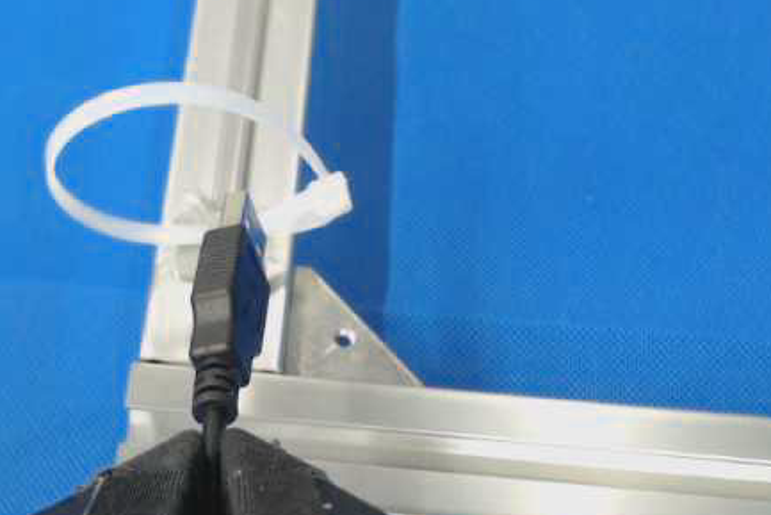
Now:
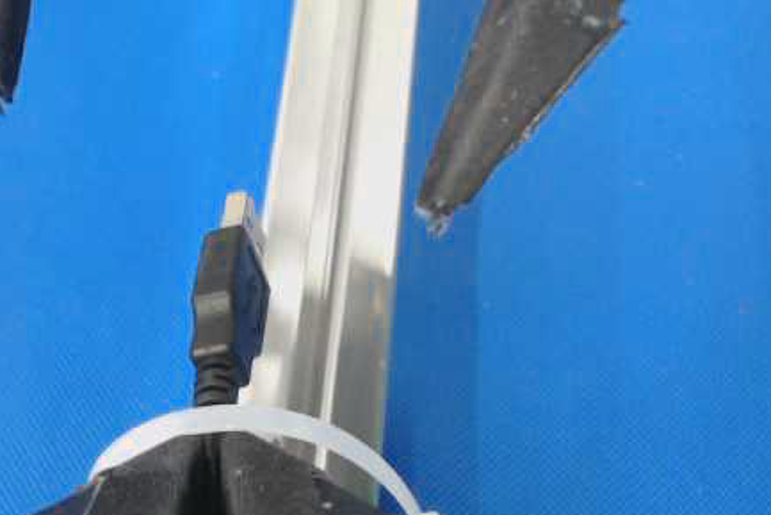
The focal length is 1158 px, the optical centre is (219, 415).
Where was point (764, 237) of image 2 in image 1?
out of view
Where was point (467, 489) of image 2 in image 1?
[388, 205]
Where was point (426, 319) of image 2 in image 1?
[353, 77]
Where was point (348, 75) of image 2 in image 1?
out of view
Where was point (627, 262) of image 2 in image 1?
[528, 25]
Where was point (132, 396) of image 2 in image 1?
[102, 148]
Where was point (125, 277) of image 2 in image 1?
[94, 57]
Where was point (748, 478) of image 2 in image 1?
[630, 186]
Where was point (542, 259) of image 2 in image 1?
[453, 25]
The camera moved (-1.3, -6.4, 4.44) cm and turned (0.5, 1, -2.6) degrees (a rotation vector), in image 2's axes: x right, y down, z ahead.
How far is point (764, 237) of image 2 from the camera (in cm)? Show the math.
Same point in image 1: out of view, so can't triangulate
Depth ≈ 27.8 cm
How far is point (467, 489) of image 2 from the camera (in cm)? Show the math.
Same point in image 1: (388, 205)
Lens distortion: small
With the camera's turn undone = (388, 205) rotated by (-0.5, -1, 2.6) degrees = (376, 223)
Disparity in y = 223 − 489 = -266 px
Pixels from centre = 223 − 415 = -192 px
Depth = (focal length × move down − pixels from centre × move ahead) / disparity = (1158 × (-6.4) − (-192) × 4.44) / (-266) = (-7411.2 − (-852.48)) / (-266) = -6558.72 / (-266) = 24.7 cm
